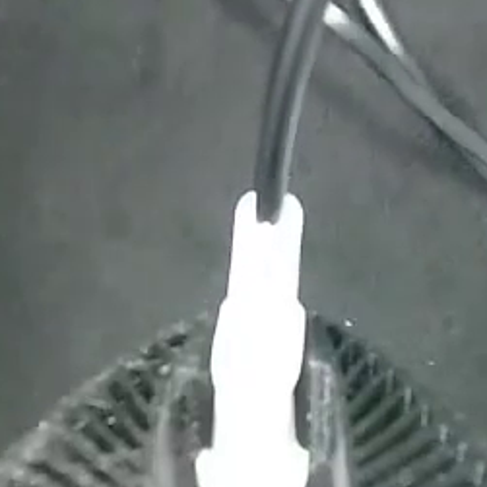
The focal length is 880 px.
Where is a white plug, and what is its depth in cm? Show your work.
Pixel: (257, 394)
Endpoints: (210, 363), (301, 363)
Apparent span = 301 - 210 = 91 px
Real span ≈ 1.3 cm
Distance = focal length · real span / apparent span = 880 · 1.3 / 91 = 12.6 cm
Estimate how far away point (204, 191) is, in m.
0.235
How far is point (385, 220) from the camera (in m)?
0.237
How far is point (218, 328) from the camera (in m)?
0.128
